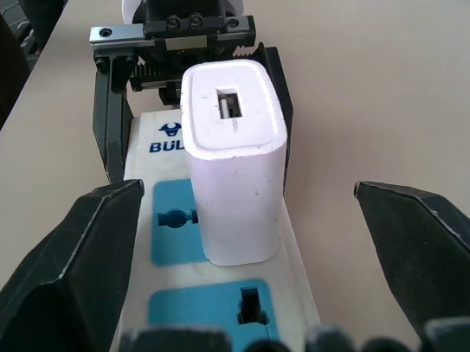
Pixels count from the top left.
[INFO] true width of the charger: 2.5 centimeters.
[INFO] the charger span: 6.5 centimeters.
